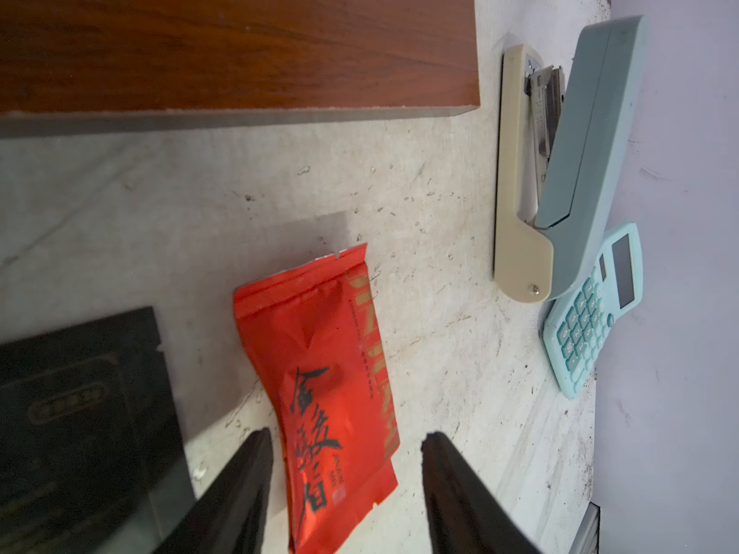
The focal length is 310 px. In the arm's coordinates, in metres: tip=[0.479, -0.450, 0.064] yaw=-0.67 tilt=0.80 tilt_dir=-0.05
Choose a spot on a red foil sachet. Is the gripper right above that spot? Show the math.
Red foil sachet: at (322, 374)
Where the gripper would land: (325, 430)
Error right in the picture ≈ 0.000 m
Error up in the picture ≈ 0.018 m
Picture right, in the arm's axes = (cos(yaw), sin(yaw)) = (cos(-0.67), sin(-0.67)) = (0.784, -0.621)
Picture up, in the arm's axes = (-sin(yaw), cos(yaw)) = (0.621, 0.784)
Move = error right · picture right + error up · picture up = 0.000 · (0.784, -0.621) + 0.018 · (0.621, 0.784) = (0.011, 0.014) m
Goal = tip + move = (0.479, -0.450) + (0.011, 0.014) = (0.490, -0.436) m
Length of the move = √(0.011² + 0.014²) = 0.018 m
Lined up (within 0.02 m)? 0.018 < 0.02, so yes
